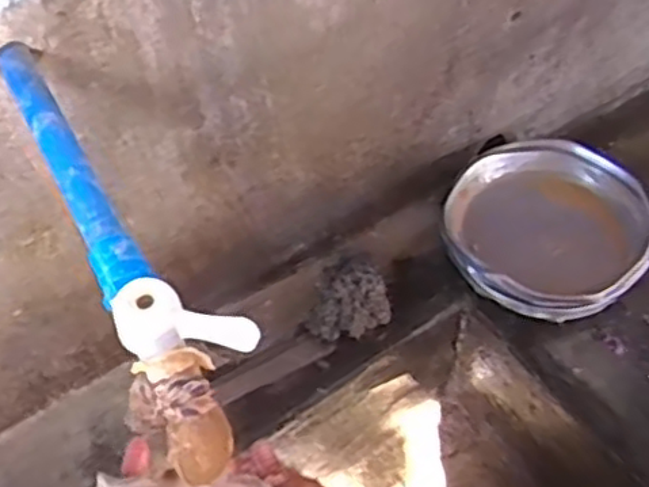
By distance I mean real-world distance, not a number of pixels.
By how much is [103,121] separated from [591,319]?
1.602 ft

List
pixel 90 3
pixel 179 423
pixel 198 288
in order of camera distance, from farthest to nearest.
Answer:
pixel 198 288 > pixel 90 3 > pixel 179 423

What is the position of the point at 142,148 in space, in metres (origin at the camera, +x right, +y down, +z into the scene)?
(-0.137, -0.071, 0.604)

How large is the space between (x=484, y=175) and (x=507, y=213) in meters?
0.05

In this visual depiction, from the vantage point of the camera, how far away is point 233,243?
0.74 metres

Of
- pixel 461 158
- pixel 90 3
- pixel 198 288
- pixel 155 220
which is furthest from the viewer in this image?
pixel 461 158

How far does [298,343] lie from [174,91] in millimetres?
283

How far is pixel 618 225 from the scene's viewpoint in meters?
0.78

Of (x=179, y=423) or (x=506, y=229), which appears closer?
(x=179, y=423)

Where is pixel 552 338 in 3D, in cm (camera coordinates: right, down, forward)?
(22.2, 9.2, 75.3)

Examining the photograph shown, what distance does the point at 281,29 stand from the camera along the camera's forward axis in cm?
60.6

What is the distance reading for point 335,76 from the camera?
674mm

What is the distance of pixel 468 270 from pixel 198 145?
0.954 feet

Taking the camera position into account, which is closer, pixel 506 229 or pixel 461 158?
pixel 506 229

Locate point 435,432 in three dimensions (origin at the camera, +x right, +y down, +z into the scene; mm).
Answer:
(131, 222, 916)

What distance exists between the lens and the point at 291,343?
0.76m

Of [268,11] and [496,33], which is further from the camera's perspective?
[496,33]

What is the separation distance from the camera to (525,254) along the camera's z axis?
74.8 cm

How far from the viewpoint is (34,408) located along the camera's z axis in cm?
71.9

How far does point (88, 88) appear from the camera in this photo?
0.54m

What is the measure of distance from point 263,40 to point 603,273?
0.38m

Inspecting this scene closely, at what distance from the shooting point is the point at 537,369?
0.74m

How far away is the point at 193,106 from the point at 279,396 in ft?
0.90
